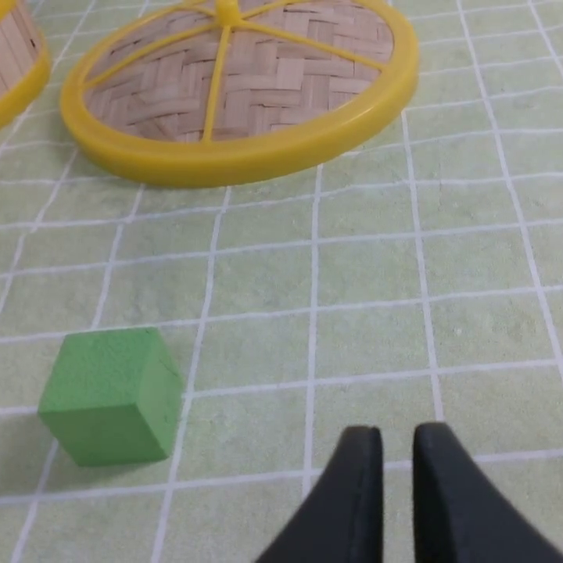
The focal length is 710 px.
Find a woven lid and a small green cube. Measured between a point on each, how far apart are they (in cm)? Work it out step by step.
Woven lid: at (306, 51), depth ≈ 41.9 cm
Small green cube: at (109, 407), depth ≈ 23.7 cm
Offset across the image ≈ 18.8 cm
Depth offset = 41.9 − 23.7 = 18.2 cm
Straight-line distance = √(offset across the image² + depth offset²) = √(18.8² + 18.2²) = 26.2 cm
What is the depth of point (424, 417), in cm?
26.1
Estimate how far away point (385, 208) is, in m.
0.350
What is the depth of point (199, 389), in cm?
28.2
